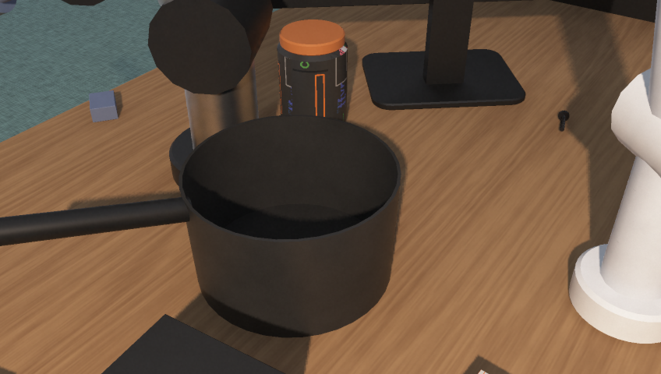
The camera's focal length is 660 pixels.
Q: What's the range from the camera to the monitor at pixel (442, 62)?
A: ~37.1 inches
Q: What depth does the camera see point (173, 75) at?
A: ~26.6 inches
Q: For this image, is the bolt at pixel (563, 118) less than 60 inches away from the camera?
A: yes
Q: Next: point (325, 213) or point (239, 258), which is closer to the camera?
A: point (239, 258)
